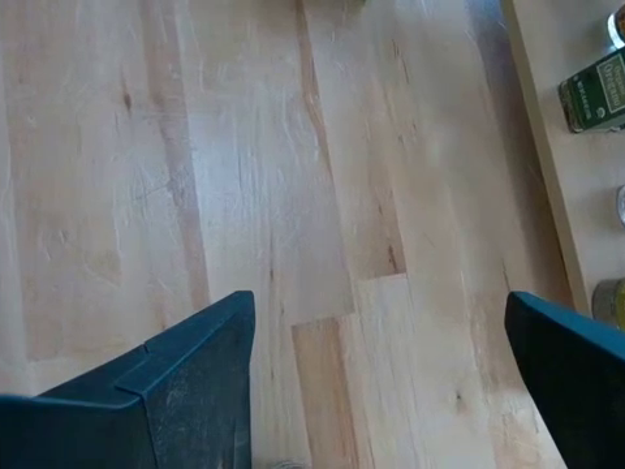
From this vantage point, how far off is point (41, 46) (cm)?

23.5 cm

For this image, is point (522, 450) less than 40 cm away from the camera? Answer yes or no.

yes

Which one is closer up, point (360, 326) or point (416, 46)?

point (360, 326)

Estimate how far point (416, 46) lies from point (41, 46) in the physical scene. (in cm)

24.8 cm

Range to point (513, 183) (cm)?

33.4 cm

How far is point (509, 429) to point (492, 313) (cm)?

8.3 cm

Find the distance between point (509, 429) and the camera. (in cm)

29.2 cm

